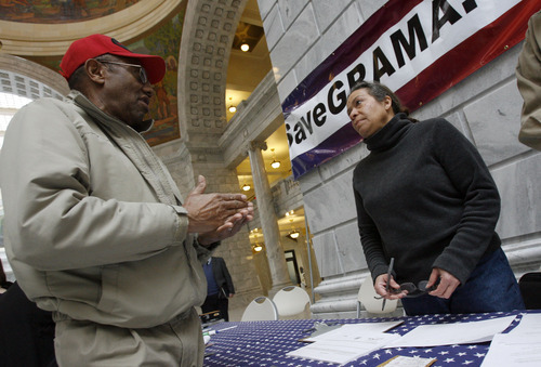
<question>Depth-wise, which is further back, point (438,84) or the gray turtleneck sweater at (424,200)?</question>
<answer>Point (438,84), I'd say.</answer>
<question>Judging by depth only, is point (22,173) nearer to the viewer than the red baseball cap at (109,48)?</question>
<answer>yep</answer>
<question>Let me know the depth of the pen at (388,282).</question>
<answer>About 112.8 cm from the camera.</answer>
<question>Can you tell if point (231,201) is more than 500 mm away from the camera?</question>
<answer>yep</answer>
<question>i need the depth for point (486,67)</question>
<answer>161.7 cm or so.</answer>
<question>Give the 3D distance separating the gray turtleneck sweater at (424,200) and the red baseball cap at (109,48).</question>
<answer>~92.1 cm</answer>
